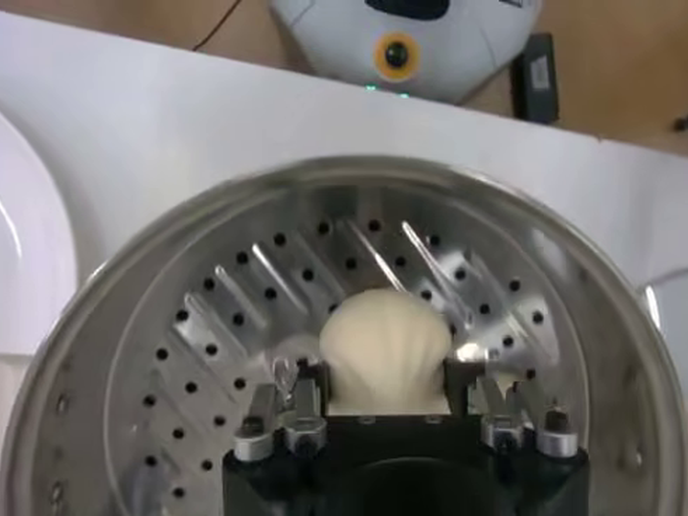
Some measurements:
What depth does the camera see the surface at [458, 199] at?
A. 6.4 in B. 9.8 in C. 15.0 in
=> B
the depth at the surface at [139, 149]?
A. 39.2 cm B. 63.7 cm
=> A
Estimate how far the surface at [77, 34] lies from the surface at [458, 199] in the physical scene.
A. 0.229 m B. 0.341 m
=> B
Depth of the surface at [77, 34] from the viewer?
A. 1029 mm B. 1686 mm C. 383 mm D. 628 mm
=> C
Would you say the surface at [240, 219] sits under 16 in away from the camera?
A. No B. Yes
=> B
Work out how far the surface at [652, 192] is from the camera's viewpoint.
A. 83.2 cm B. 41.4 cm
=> B
